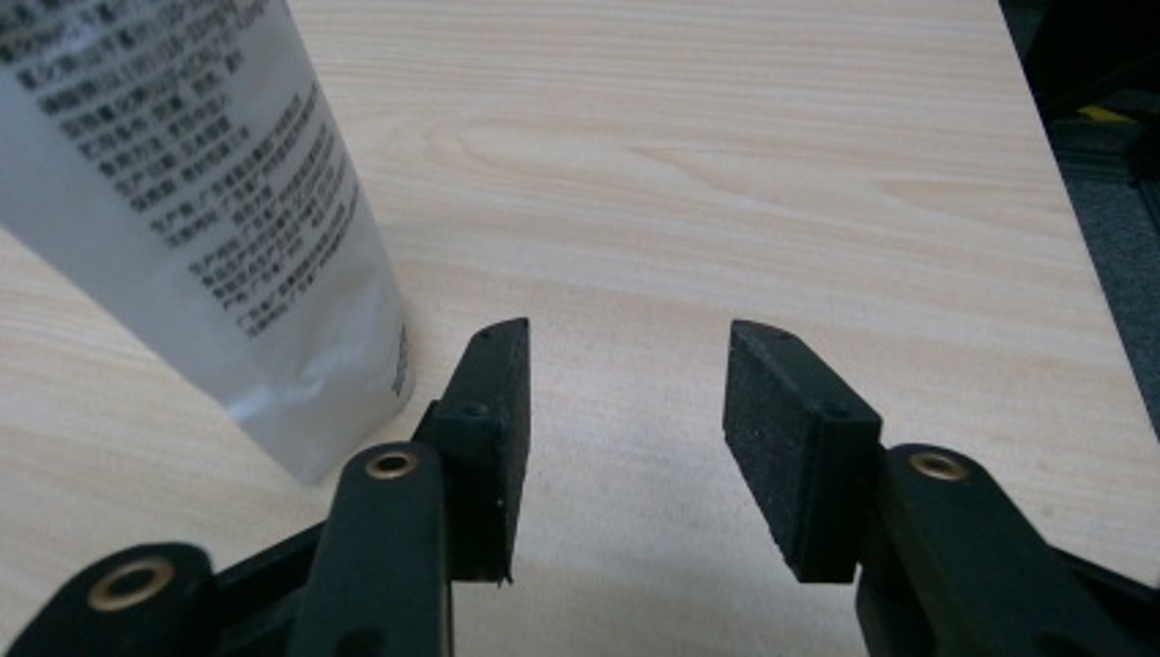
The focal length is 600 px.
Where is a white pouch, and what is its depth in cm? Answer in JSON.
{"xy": [181, 195], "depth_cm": 8.9}
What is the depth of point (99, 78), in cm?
7.5
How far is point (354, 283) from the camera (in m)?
0.128
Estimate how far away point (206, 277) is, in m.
0.097
